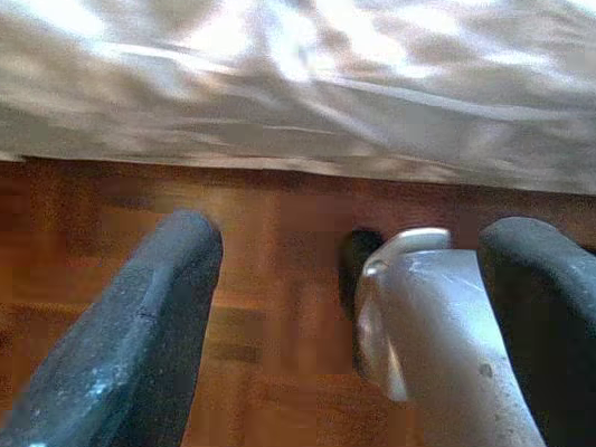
Operator: Which is nearer to us in this shot, point column 314, row 265 or point column 352, row 10?
Options: point column 314, row 265 | point column 352, row 10
Robot: point column 352, row 10
Operator: what is distance between point column 35, row 46 and point column 144, row 29
Options: 1.0cm | 3.4cm | 1.8cm | 6.2cm
Robot: 6.2cm
Operator: please estimate depth for point column 201, row 69
Options: 12.1cm | 24.2cm
Robot: 24.2cm
Operator: which is deeper point column 314, row 427 or point column 35, row 46
Options: point column 314, row 427 | point column 35, row 46
Robot: point column 314, row 427
Operator: How far off is point column 314, row 427 from point column 314, row 265?
Options: 24.2cm | 5.3cm | 14.6cm | 8.8cm
Robot: 24.2cm
Operator: Estimate the distance between the camera and point column 240, row 67.
Options: 23.9cm | 44.9cm
Robot: 23.9cm
